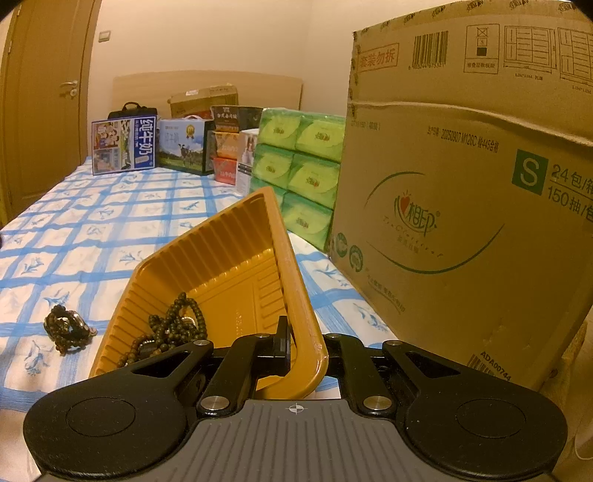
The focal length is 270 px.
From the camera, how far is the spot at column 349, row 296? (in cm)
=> Approximately 38.3 cm
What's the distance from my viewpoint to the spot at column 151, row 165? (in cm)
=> Approximately 94.9 cm
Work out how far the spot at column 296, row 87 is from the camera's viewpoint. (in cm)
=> Approximately 169.6 cm
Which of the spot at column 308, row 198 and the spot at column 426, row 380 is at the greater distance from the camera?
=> The spot at column 308, row 198
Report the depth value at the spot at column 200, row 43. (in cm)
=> Approximately 134.4 cm
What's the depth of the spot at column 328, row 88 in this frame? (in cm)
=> Approximately 144.9 cm
